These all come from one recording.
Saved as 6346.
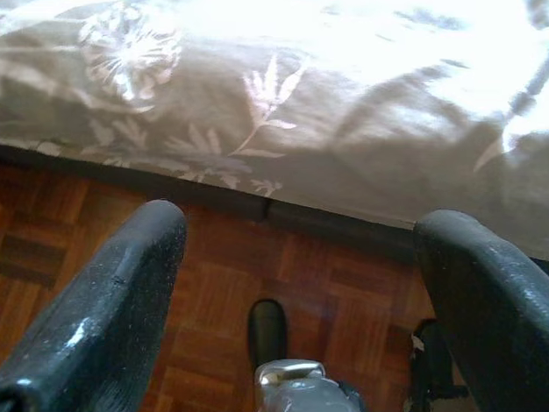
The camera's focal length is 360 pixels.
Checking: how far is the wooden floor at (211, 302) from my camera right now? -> 68.8 cm or so.
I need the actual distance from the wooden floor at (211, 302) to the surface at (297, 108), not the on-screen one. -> Close to 50.0 cm.
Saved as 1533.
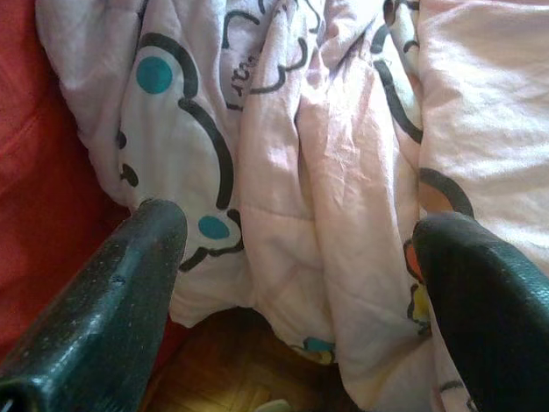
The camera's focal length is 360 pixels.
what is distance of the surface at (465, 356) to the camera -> It's roughly 7.7 cm from the lens.
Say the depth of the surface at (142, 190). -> About 31.9 cm from the camera.
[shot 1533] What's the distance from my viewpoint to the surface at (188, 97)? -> Roughly 27.0 cm from the viewpoint.
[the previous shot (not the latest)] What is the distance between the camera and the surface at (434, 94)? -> Depth: 28.0 cm.
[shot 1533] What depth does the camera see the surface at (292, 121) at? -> Around 26.4 cm.
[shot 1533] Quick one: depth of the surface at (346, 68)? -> 28.6 cm or so.
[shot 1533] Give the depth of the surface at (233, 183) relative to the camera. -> About 28.4 cm from the camera.
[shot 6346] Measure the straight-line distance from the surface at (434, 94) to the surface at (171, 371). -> About 65.1 cm, straight-line.
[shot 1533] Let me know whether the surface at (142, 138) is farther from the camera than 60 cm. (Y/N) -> N.
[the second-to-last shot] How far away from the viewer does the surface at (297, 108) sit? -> 29.4 cm.
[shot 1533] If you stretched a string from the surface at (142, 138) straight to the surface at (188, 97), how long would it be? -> Around 5.5 cm, point to point.
